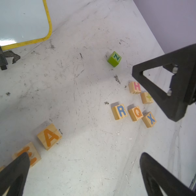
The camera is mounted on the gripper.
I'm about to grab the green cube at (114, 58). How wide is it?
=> 0.034 m.
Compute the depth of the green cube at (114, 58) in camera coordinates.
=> 0.310 m.
